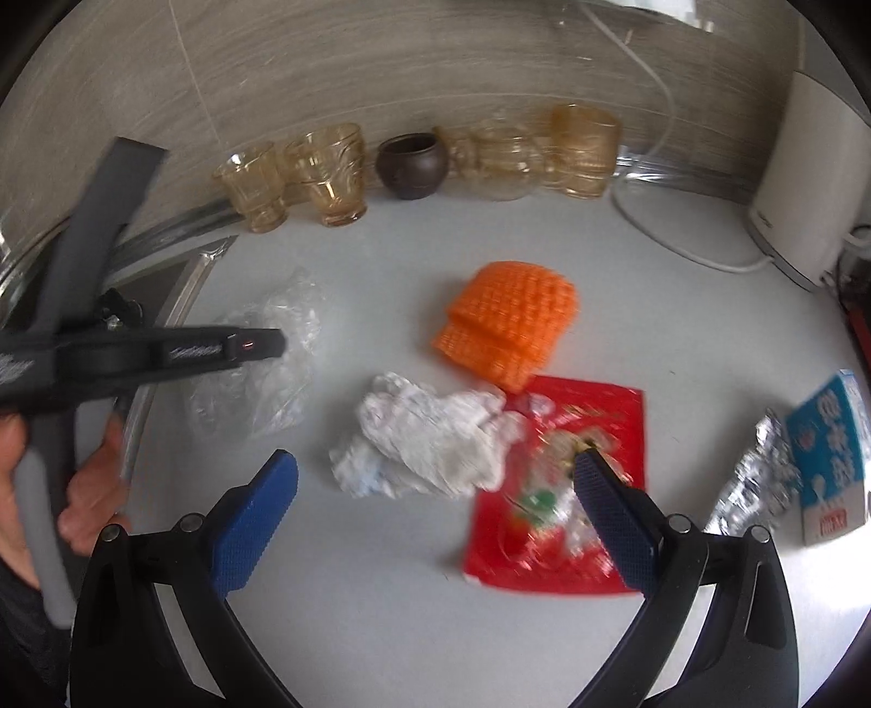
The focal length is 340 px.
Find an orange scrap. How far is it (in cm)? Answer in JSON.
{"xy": [506, 323], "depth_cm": 17.7}
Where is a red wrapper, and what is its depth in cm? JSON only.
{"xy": [531, 542], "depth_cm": 13.7}
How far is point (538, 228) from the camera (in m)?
0.27
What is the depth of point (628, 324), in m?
0.20
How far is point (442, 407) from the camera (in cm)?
15.4
